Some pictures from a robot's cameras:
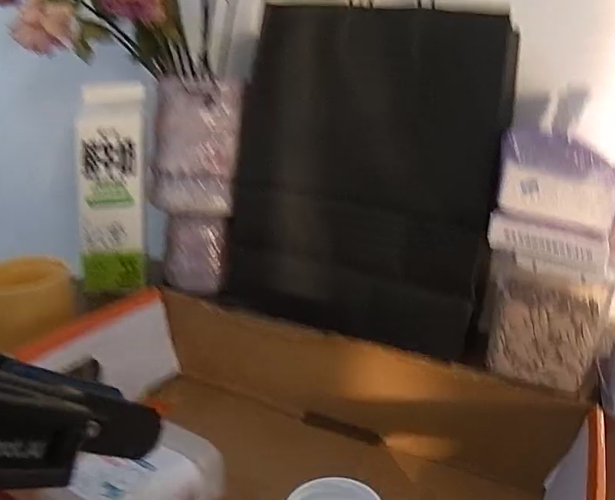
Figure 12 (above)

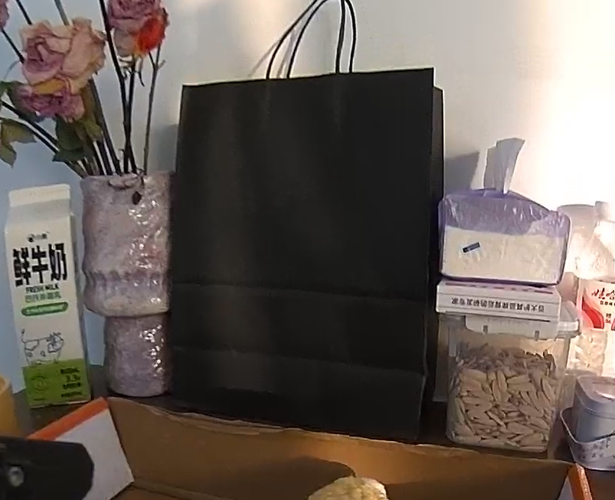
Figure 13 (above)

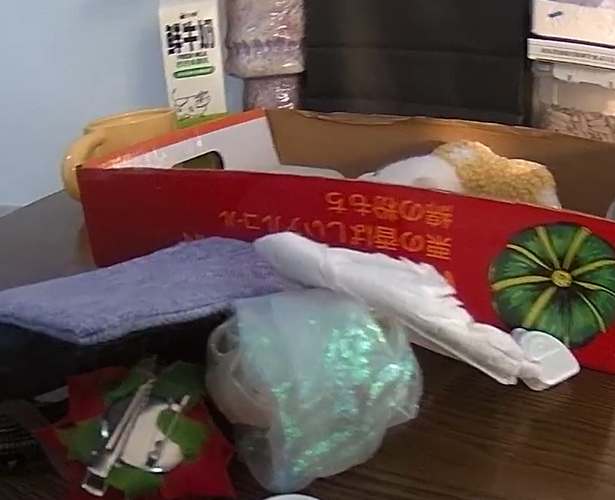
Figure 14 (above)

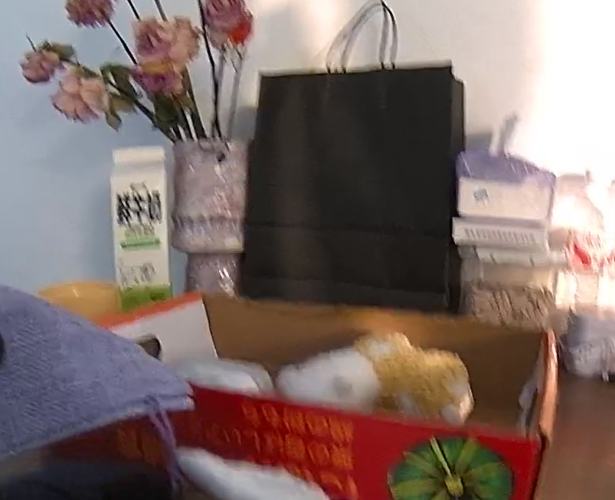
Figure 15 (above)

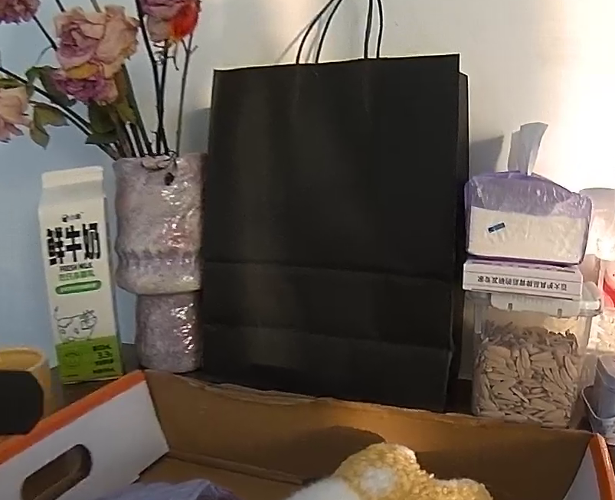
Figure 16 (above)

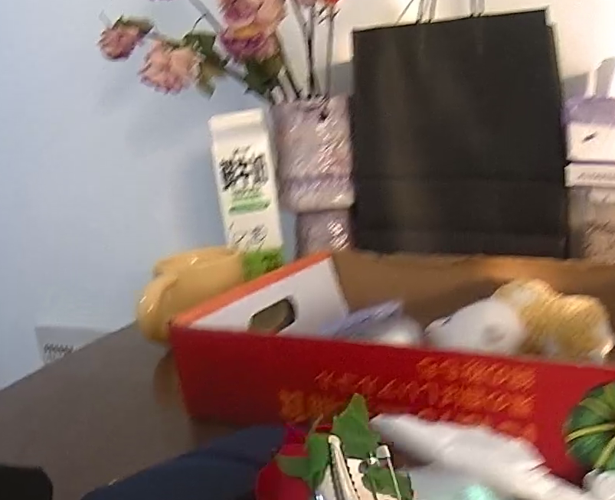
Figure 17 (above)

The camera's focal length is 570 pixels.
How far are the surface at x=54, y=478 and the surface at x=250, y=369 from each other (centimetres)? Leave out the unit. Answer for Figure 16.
27.6
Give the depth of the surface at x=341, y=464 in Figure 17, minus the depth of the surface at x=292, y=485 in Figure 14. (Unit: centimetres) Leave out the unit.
-4.0
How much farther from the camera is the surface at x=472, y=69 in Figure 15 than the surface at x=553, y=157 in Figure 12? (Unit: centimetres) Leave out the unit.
27.9
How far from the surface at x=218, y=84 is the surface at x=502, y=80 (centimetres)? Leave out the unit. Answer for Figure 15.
35.6
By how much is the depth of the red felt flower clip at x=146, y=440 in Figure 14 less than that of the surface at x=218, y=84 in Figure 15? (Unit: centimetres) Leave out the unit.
53.3
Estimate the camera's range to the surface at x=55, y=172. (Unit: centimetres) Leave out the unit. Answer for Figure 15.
100.8
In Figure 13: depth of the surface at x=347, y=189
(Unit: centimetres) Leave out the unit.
49.8
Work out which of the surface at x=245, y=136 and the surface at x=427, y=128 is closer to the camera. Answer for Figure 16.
surface at x=427, y=128
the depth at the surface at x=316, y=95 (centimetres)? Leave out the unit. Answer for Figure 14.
68.5
